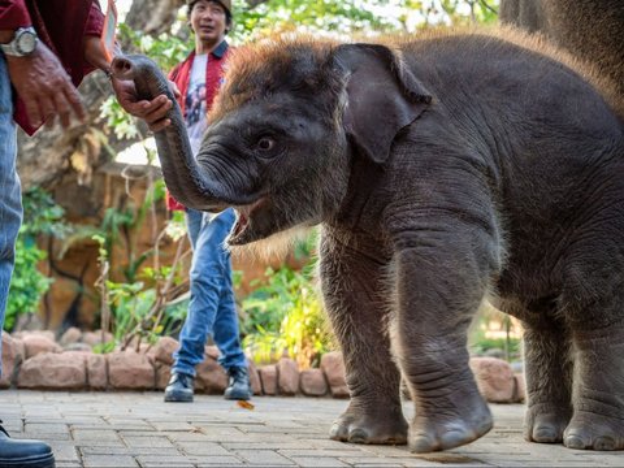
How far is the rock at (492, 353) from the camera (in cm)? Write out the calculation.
Edge pixels: (483, 351), (504, 354)
Real size ≈ 27.6 cm
Apparent size = √((504 - 483)² + (354 - 351)²) = 21 px
Focal length ≈ 1030 px
Distance = focal length × real size / apparent size = 1030 × 27.6 / 21 = 1353.7 cm
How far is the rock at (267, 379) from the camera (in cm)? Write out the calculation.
Edge pixels: (267, 364), (270, 395)
Real size ≈ 22.5 cm
Apparent size = √((270 - 267)² + (395 - 364)²) = 31 px
Distance = focal length × real size / apparent size = 1030 × 22.5 / 31 = 747.6 cm
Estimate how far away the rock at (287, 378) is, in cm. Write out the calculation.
Edge pixels: (286, 357), (289, 395)
Real size ≈ 27.9 cm
Apparent size = √((289 - 286)² + (395 - 357)²) = 38 px
Distance = focal length × real size / apparent size = 1030 × 27.9 / 38 = 756.2 cm
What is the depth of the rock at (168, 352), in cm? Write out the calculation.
Edge pixels: (170, 337), (161, 362)
Real size ≈ 19.5 cm
Apparent size = √((170 - 161)² + (362 - 337)²) = 27 px
Distance = focal length × real size / apparent size = 1030 × 19.5 / 27 = 743.9 cm
